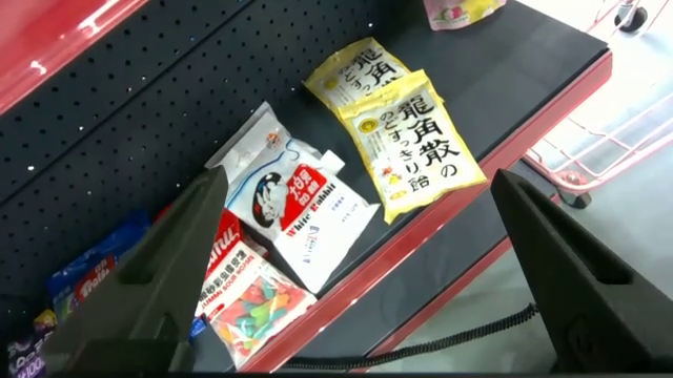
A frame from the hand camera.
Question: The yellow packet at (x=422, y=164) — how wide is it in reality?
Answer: Around 12.3cm, I'd say.

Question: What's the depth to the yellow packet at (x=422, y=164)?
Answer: Somewhere near 43.9cm.

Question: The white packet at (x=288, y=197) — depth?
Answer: The white packet at (x=288, y=197) sits about 45.3cm away.

